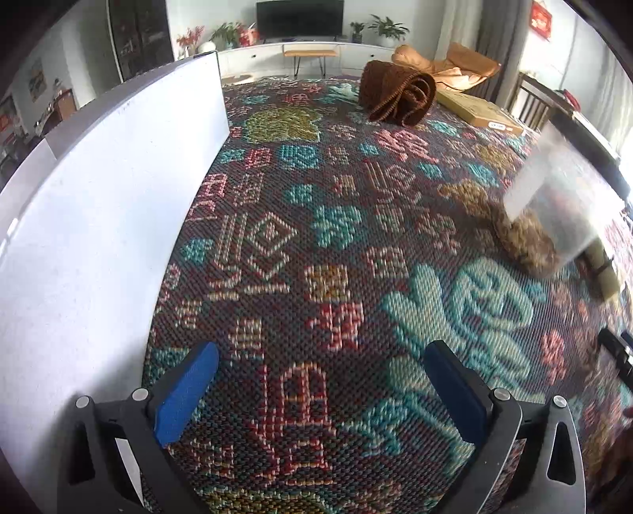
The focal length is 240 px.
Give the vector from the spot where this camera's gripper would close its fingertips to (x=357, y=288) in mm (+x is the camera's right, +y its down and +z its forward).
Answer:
(22, -25, 8)

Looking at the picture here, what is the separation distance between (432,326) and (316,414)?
0.259ft

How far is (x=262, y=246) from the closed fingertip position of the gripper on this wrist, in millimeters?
66

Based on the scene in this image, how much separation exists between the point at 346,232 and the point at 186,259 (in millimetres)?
108

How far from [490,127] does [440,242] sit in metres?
0.343

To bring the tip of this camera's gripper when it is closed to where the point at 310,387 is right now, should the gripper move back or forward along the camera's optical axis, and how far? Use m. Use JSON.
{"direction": "back", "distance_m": 0.021}

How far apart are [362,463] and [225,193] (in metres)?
0.201

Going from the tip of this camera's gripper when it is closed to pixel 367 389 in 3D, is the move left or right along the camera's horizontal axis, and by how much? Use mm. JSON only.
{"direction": "right", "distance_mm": 24}

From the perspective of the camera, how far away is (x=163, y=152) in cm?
11.9

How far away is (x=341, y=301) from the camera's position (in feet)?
0.439

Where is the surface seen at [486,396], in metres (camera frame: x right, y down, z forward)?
(0.059, 0.044, 0.063)

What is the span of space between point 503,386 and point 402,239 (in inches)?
4.73

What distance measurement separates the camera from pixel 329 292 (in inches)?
5.37

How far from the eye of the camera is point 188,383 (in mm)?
79

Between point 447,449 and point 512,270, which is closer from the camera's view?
point 447,449

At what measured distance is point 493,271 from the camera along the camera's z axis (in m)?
0.148

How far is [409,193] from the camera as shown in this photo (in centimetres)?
18.3

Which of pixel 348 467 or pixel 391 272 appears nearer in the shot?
pixel 348 467

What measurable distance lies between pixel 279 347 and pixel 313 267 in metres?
0.051

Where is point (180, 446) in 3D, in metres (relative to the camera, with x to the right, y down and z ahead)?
(-0.073, 0.091, 0.087)

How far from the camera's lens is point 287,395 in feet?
0.353

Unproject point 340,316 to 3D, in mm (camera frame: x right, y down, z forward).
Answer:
(11, 23, 129)

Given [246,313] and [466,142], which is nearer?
[246,313]

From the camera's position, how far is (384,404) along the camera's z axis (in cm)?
10.6

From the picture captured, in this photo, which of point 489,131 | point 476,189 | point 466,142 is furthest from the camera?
point 489,131

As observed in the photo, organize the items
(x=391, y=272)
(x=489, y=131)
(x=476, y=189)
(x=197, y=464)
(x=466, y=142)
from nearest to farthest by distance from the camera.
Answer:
1. (x=197, y=464)
2. (x=391, y=272)
3. (x=476, y=189)
4. (x=466, y=142)
5. (x=489, y=131)

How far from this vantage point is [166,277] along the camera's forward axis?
0.137 meters
